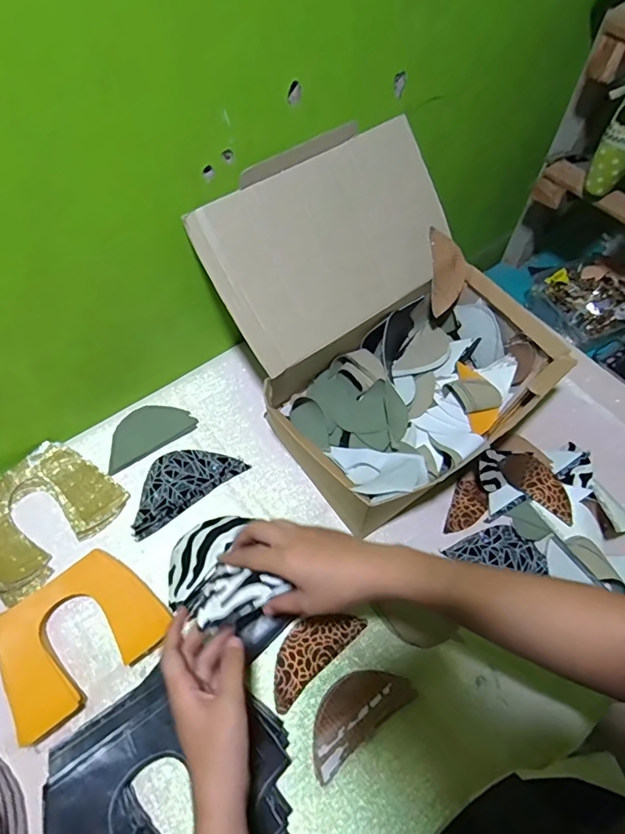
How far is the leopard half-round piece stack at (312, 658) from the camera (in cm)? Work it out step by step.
Edges: (362, 618), (276, 710)
Physical span ≈ 13.1 cm
Span in the image = √((362 − 276)² + (710 − 618)²) = 126 px
Focal length ≈ 490 px
Distance from the camera = focal length × physical span ÷ span in the image = 490 × 13.1 ÷ 126 = 50.9 cm
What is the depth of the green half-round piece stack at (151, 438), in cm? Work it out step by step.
Edges: (108, 470), (197, 420)
Physical span ≈ 13.0 cm
Span in the image = √((197 − 108)² + (470 − 420)²) = 102 px
Distance from the camera = focal length × physical span ÷ span in the image = 490 × 13.0 ÷ 102 = 62.5 cm
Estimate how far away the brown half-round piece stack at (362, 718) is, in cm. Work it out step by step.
Edges: (314, 774), (409, 681)
Physical span ≈ 13.0 cm
Span in the image = √((409 − 314)² + (774 − 681)²) = 133 px
Distance from the camera = focal length × physical span ÷ span in the image = 490 × 13.0 ÷ 133 = 47.9 cm
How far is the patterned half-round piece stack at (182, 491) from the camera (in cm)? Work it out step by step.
Edges: (132, 536), (243, 461)
Physical span ≈ 16.3 cm
Span in the image = √((243 − 132)² + (536 − 461)²) = 134 px
Distance from the camera = focal length × physical span ÷ span in the image = 490 × 16.3 ÷ 134 = 59.6 cm
